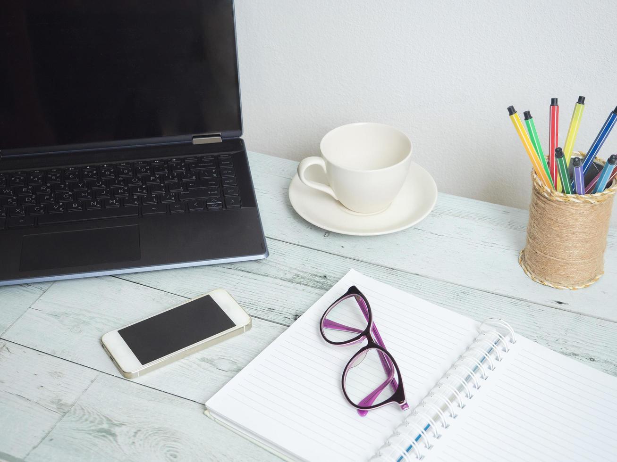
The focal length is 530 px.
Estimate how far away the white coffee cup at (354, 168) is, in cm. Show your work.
Opposite edges: (320, 141), (402, 187)
Actual size parallel to the image plane ≈ 12.7 cm
Size in pixels = √((402 - 320)² + (187 - 141)²) = 94 px
Distance = focal length · actual size / size in pixels = 530 · 12.7 / 94 = 71.6 cm
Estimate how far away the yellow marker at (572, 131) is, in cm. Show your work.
Opposite edges: (583, 96), (565, 161)
Actual size parallel to the image plane ≈ 7.3 cm
Size in pixels = √((583 - 565)² + (161 - 96)²) = 67 px
Distance = focal length · actual size / size in pixels = 530 · 7.3 / 67 = 57.7 cm
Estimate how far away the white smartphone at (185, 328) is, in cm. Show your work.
Opposite edges: (111, 359), (240, 306)
Actual size parallel to the image plane ≈ 14.6 cm
Size in pixels = √((240 - 111)² + (359 - 306)²) = 139 px
Distance = focal length · actual size / size in pixels = 530 · 14.6 / 139 = 55.7 cm
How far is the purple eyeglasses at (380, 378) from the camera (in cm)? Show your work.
Opposite edges: (354, 286), (401, 409)
Actual size parallel to the image plane ≈ 13.0 cm
Size in pixels = √((401 - 354)² + (409 - 286)²) = 132 px
Distance = focal length · actual size / size in pixels = 530 · 13.0 / 132 = 52.2 cm
